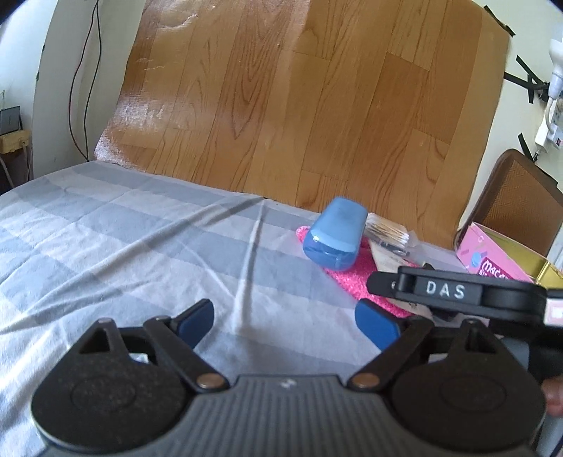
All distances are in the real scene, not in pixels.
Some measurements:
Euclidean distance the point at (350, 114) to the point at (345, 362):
0.39 m.
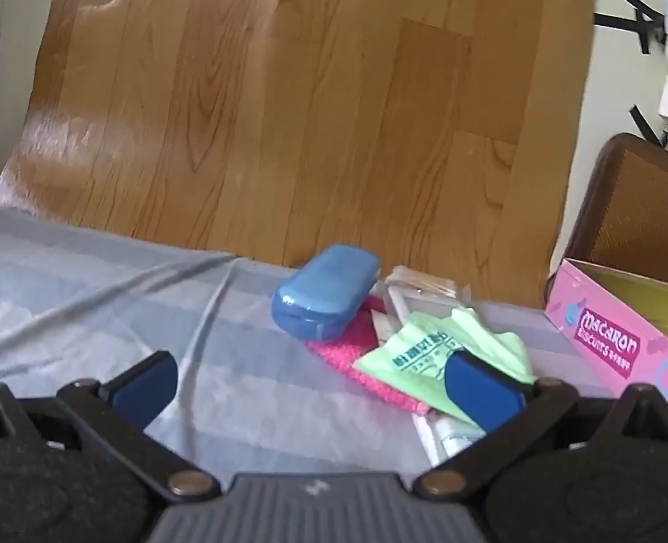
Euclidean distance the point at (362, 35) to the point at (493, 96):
0.17 m.
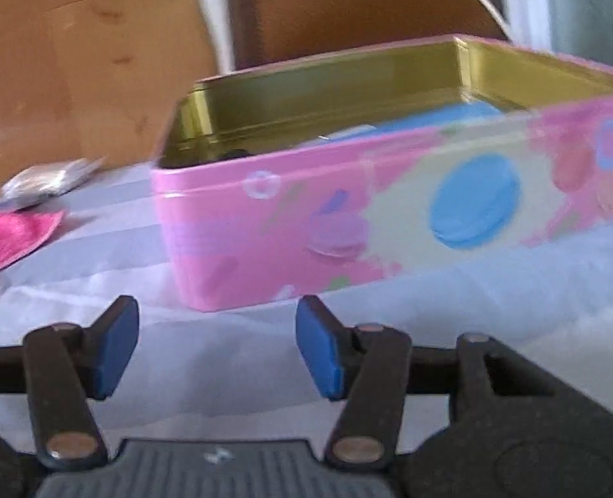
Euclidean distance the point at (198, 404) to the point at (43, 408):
0.11 m.
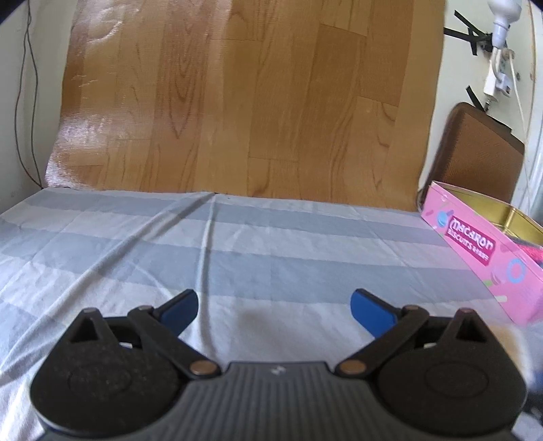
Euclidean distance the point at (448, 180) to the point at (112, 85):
0.70 m.
